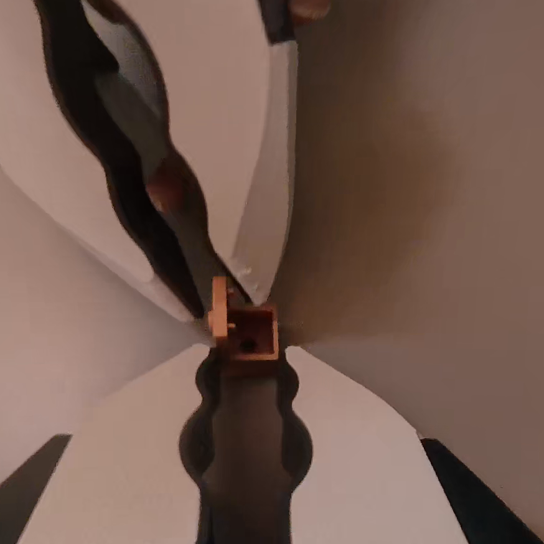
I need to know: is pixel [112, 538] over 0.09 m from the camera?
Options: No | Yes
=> No
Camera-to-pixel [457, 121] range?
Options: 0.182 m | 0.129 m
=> 0.182 m
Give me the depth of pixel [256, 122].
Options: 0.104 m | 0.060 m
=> 0.104 m
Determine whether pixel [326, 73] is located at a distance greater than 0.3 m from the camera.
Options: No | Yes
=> No
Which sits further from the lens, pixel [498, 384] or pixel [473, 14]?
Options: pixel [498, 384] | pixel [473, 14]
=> pixel [473, 14]
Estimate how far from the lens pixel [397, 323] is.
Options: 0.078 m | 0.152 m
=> 0.152 m
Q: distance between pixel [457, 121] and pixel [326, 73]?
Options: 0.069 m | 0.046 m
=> 0.046 m
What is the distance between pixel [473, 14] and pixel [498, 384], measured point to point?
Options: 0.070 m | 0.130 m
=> 0.130 m
